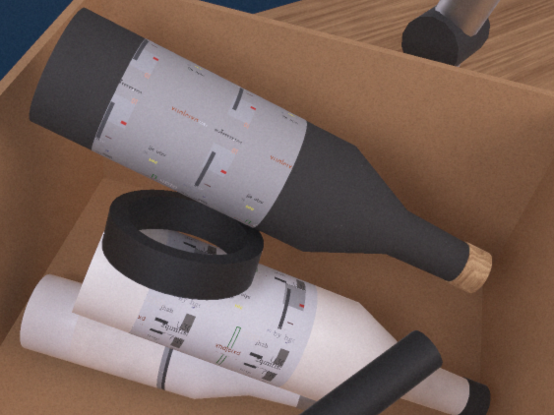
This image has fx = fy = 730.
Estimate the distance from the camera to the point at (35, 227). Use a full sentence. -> Along the camera's viewing axis, the point at (35, 227) is 58.5 cm out.
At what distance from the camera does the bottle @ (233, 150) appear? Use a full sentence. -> The distance between the lens and the bottle @ (233, 150) is 42.2 cm.
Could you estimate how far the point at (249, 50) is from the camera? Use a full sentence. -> The distance from the camera to the point at (249, 50) comes out to 59.2 cm.
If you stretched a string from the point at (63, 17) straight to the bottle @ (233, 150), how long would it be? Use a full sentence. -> The distance of the point at (63, 17) from the bottle @ (233, 150) is about 20.3 cm.
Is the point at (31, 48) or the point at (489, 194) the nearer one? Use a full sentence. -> Depth-wise, of the point at (31, 48) and the point at (489, 194), the nearer is the point at (31, 48).
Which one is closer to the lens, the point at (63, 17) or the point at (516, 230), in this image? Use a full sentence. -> Between the point at (63, 17) and the point at (516, 230), the one more in the foreground is the point at (63, 17).
